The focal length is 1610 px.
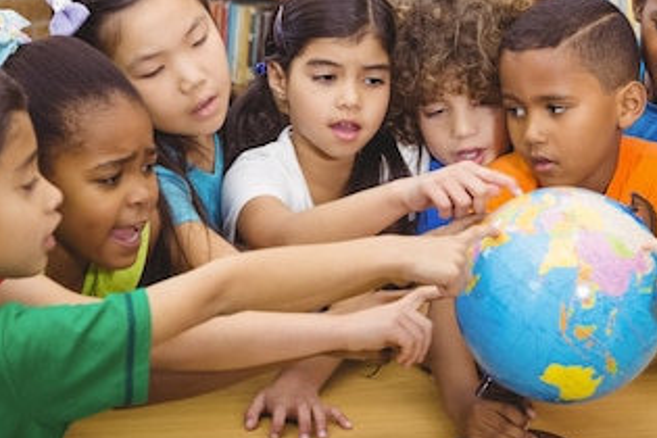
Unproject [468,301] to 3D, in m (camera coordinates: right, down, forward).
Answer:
(0.19, 0.11, 2.14)

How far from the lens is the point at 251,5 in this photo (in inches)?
257

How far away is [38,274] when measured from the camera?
2161mm

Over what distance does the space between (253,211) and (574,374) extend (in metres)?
0.84

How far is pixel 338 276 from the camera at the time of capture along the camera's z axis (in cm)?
218

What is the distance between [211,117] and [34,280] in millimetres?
641

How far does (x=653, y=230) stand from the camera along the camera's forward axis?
259cm

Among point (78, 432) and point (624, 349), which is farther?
point (78, 432)

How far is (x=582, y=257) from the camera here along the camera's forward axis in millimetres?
2048

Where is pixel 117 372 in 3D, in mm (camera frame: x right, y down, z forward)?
(-252, 183, 1959)

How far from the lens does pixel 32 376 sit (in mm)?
1939

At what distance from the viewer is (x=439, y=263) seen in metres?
2.17

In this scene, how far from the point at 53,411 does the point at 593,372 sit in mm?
678

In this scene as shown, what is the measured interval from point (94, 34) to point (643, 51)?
979 mm

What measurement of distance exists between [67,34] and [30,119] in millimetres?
595

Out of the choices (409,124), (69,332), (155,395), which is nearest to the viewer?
(69,332)

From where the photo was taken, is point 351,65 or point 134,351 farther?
point 351,65

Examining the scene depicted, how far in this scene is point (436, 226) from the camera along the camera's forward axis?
2.84 meters

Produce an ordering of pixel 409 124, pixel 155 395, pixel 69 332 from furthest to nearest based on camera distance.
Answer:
1. pixel 409 124
2. pixel 155 395
3. pixel 69 332

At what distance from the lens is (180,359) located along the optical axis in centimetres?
226

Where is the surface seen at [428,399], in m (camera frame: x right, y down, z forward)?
(0.15, 0.28, 2.49)

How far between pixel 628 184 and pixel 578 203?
1.84ft

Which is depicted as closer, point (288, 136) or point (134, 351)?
point (134, 351)
